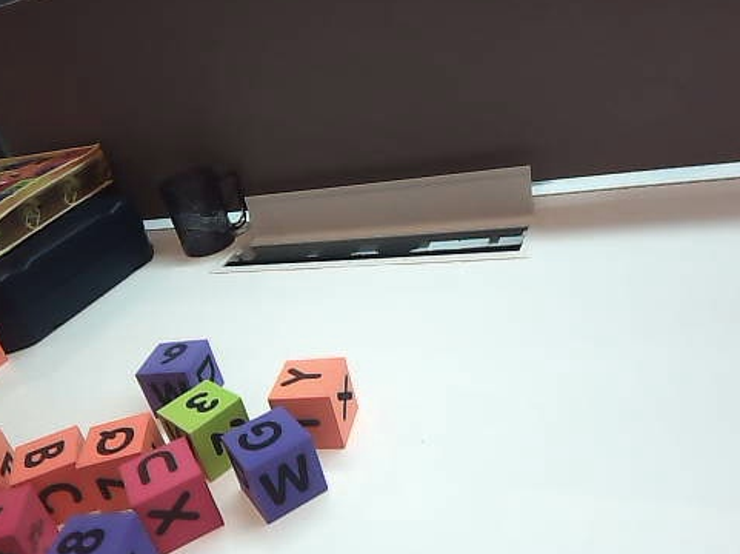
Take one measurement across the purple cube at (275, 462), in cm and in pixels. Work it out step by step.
Real size ~ 6.8 cm
Opposite edges: (255, 419), (297, 506)
Apparent size = sqrt((297 - 255)**2 + (506 - 419)**2) = 97 px
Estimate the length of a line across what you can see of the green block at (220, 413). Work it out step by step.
Real size ~ 5.0 cm
Opposite edges: (189, 443), (238, 397)
Apparent size = sqrt((238 - 189)**2 + (443 - 397)**2) = 67 px
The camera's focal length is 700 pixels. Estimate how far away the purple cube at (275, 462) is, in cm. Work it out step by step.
Distance from the camera = focal length * real size / apparent size = 700 * 6.8 / 97 = 49.1 cm
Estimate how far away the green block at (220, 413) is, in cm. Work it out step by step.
Distance from the camera = focal length * real size / apparent size = 700 * 5.0 / 67 = 52.2 cm
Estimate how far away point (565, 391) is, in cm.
51.7
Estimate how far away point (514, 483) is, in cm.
45.4
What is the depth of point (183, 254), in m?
0.96
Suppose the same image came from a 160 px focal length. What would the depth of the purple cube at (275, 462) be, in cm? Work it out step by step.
Distance from the camera = focal length * real size / apparent size = 160 * 6.8 / 97 = 11.2 cm
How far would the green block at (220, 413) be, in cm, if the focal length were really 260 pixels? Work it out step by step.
Distance from the camera = focal length * real size / apparent size = 260 * 5.0 / 67 = 19.4 cm
